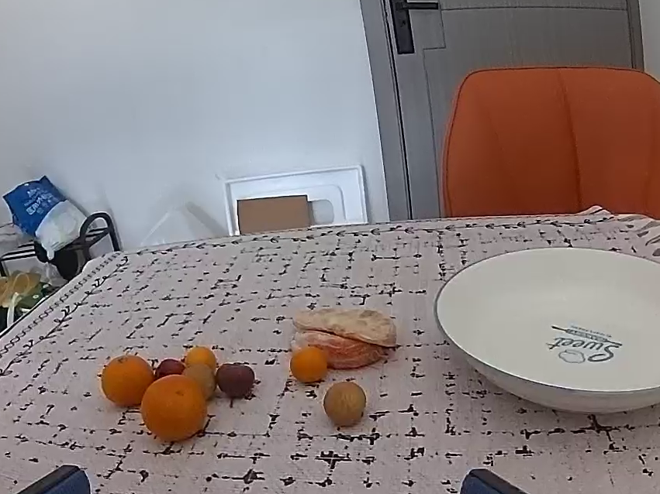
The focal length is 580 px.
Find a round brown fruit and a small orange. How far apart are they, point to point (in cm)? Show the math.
Round brown fruit: pixel (197, 372), depth ≈ 38.9 cm
Small orange: pixel (175, 407), depth ≈ 34.9 cm
Difference in the image plane ≈ 2.1 cm
Depth difference = 38.9 - 34.9 = 4.0 cm
Distance = sqrt(difference in the image plane^2 + depth difference^2) = sqrt(2.1^2 + 4.0^2) = 4.5 cm
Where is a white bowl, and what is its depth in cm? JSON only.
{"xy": [580, 330], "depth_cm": 37.6}
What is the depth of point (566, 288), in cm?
40.9
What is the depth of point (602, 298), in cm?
39.3
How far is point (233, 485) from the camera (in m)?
0.313
